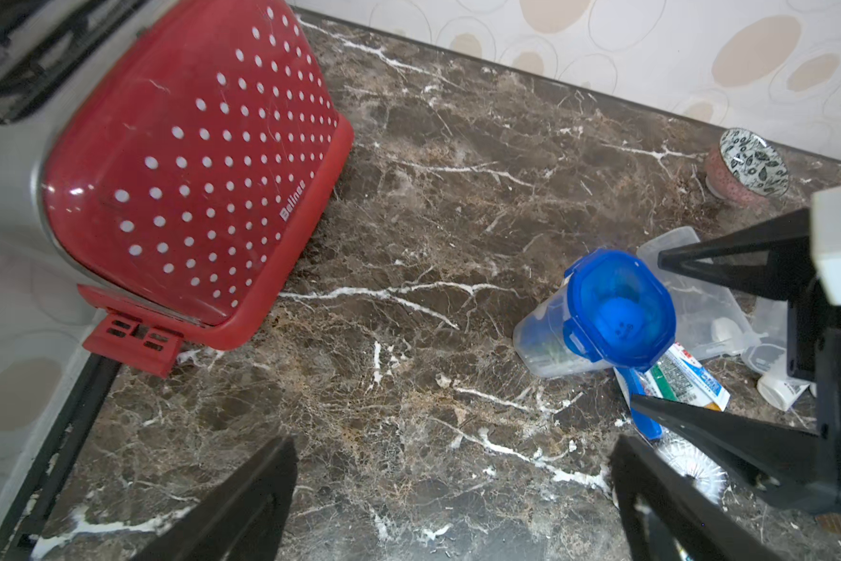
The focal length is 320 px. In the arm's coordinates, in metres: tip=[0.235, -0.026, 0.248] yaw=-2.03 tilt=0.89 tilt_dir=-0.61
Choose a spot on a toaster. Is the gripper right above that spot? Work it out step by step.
Toaster: pixel (188, 165)
Spot straight below the gripper: (408, 433)
Gap right in the image ≈ -0.161 m
Gap up in the image ≈ 0.154 m
Image right, in the arm's axes = (cos(yaw), sin(yaw)) = (cos(-2.03), sin(-2.03)) = (-0.443, -0.896)
Image up, in the arm's axes = (-sin(yaw), cos(yaw)) = (0.896, -0.443)
Move = gap right * image right + gap up * image up = -0.161 * (-0.443, -0.896) + 0.154 * (0.896, -0.443) = (0.209, 0.076) m
New position = tip + move = (0.235, -0.026) + (0.209, 0.076) = (0.444, 0.050) m
Distance to move = sqrt(0.209^2 + 0.076^2) = 0.222 m
Lined up (within 0.02 m)? 0.222 >= 0.02, so no
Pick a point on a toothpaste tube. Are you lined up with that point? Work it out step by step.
Toothpaste tube: pixel (689, 379)
Spot straight below the gripper: (408, 433)
Gap right in the image ≈ 0.281 m
Gap up in the image ≈ 0.045 m
Image right, in the arm's axes = (cos(yaw), sin(yaw)) = (cos(-2.03), sin(-2.03)) = (-0.443, -0.896)
Image up, in the arm's axes = (-sin(yaw), cos(yaw)) = (0.896, -0.443)
Move = gap right * image right + gap up * image up = 0.281 * (-0.443, -0.896) + 0.045 * (0.896, -0.443) = (-0.084, -0.272) m
New position = tip + move = (0.235, -0.026) + (-0.084, -0.272) = (0.151, -0.298) m
Distance to move = sqrt((-0.084)^2 + (-0.272)^2) = 0.285 m
Lined up (within 0.02 m)? 0.285 >= 0.02, so no
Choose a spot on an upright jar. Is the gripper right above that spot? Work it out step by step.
Upright jar: pixel (540, 335)
Spot straight below the gripper: (408, 433)
Gap right in the image ≈ 0.115 m
Gap up in the image ≈ 0.079 m
Image right, in the arm's axes = (cos(yaw), sin(yaw)) = (cos(-2.03), sin(-2.03)) = (-0.443, -0.896)
Image up, in the arm's axes = (-sin(yaw), cos(yaw)) = (0.896, -0.443)
Move = gap right * image right + gap up * image up = 0.115 * (-0.443, -0.896) + 0.079 * (0.896, -0.443) = (0.020, -0.138) m
New position = tip + move = (0.235, -0.026) + (0.020, -0.138) = (0.255, -0.164) m
Distance to move = sqrt(0.020^2 + (-0.138)^2) = 0.139 m
Lined up (within 0.02 m)? 0.139 >= 0.02, so no
